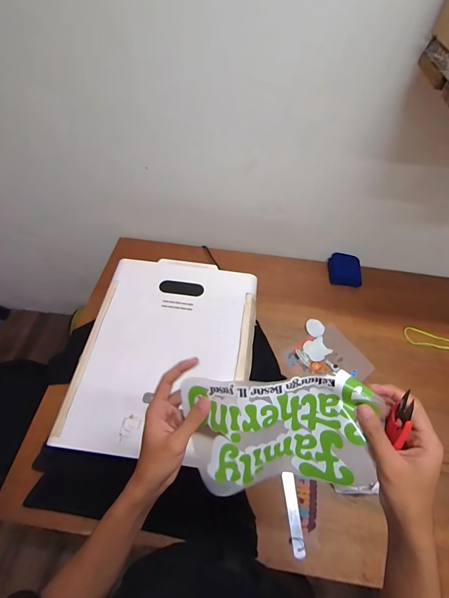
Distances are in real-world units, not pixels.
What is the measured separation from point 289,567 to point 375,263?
916mm

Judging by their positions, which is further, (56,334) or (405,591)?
(56,334)

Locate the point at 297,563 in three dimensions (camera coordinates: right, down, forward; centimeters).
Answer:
(15.8, 57.4, 66.8)

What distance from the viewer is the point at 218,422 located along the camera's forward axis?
14.19 inches

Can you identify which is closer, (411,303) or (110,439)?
(110,439)

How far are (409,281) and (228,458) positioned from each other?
100.5cm

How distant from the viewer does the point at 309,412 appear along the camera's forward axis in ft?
1.19

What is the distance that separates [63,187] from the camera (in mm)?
1639

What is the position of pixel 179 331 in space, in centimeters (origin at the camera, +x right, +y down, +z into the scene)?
(-11.3, 8.3, 78.4)

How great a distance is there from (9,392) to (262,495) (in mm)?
896

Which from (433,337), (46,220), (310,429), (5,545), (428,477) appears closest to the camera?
(428,477)

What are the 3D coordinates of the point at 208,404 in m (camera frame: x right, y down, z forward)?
(-0.019, 0.126, 0.368)

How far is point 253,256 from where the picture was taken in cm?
118.7

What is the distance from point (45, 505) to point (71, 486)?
0.06 metres

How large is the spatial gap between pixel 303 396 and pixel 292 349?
605mm

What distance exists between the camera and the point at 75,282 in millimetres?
1829

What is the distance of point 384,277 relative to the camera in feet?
3.57

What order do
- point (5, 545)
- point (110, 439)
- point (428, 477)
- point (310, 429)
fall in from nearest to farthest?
point (428, 477) < point (310, 429) < point (110, 439) < point (5, 545)

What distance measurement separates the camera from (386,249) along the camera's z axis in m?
1.06

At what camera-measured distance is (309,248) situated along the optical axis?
116.8cm

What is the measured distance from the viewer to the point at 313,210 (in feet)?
3.61

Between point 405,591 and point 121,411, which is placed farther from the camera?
point 121,411

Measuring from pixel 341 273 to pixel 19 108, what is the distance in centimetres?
148.2
